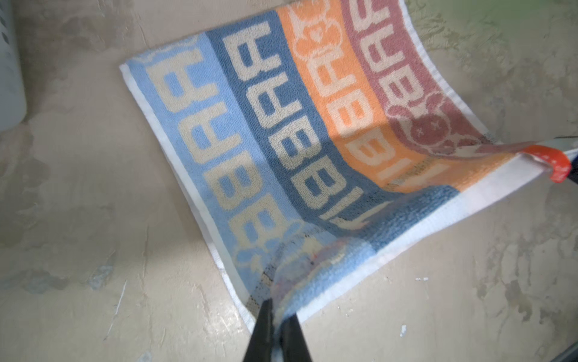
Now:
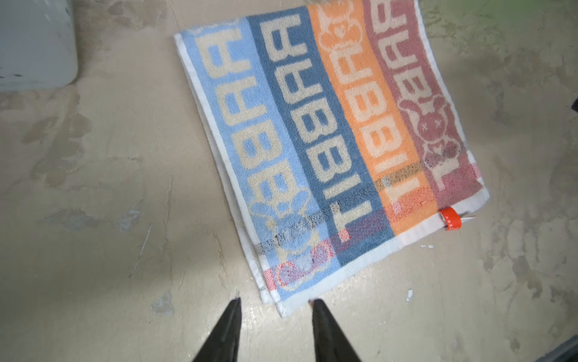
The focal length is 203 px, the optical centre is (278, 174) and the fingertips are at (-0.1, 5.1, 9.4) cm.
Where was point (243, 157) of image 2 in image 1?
[220, 198]
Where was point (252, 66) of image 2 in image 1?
[219, 90]
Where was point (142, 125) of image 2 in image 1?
[108, 167]
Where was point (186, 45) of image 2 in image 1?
[135, 78]
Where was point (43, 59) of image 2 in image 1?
out of view
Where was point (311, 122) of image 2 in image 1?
[292, 146]
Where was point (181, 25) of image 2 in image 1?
[151, 44]
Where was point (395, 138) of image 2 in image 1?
[386, 148]
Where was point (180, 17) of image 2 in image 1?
[149, 34]
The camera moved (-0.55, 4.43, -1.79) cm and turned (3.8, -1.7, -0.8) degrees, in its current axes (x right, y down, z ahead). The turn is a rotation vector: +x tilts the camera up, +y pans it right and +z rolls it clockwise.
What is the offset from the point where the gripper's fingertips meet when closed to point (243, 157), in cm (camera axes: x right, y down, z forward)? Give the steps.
Match in image 1: (220, 198)
Lens distortion: small
Without the rotation = (220, 198) rotated by (-3.8, 1.7, 0.8) degrees = (225, 211)
Shift in y = 211 - 157 = 54 px
Pixels from centre = 211 - 174 = 37 px
Depth = (focal length * move down - pixels from centre * move ahead) / shift = (203 * 4.43 - 37 * (-1.79)) / 54 = (899.29 - (-66.23)) / 54 = 965.52 / 54 = 17.9 cm
Right of the camera = (x - centre x) * depth / focal length = (243 - 278) * 17.9 / 203 = -3.1 cm
Down from the camera = (y - centre y) * depth / focal length = (157 - 174) * 17.9 / 203 = -1.5 cm
Offset = (right, down, depth) - fingertips = (-3.1, -1.5, 17.9) - (-0.1, 5.1, 9.4) = (-3.0, -6.6, 8.5) cm
Between the fingers? no
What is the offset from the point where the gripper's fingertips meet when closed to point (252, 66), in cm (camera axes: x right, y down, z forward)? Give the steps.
Match in image 1: (219, 90)
Lens distortion: small
Without the rotation = (219, 90) rotated by (-3.8, 1.7, 0.8) degrees = (228, 105)
Shift in y = 105 - 66 = 39 px
Pixels from centre = 105 - 174 = -69 px
Depth = (focal length * move down - pixels from centre * move ahead) / shift = (203 * 4.43 - (-69) * (-1.79)) / 39 = (899.29 - 123.51) / 39 = 775.78 / 39 = 19.9 cm
Right of the camera ≈ -2.5 cm
Down from the camera ≈ -10.0 cm
Offset = (right, down, depth) - fingertips = (-2.5, -10.0, 19.9) - (-0.1, 5.1, 9.4) = (-2.4, -15.1, 10.5) cm
Between the fingers? no
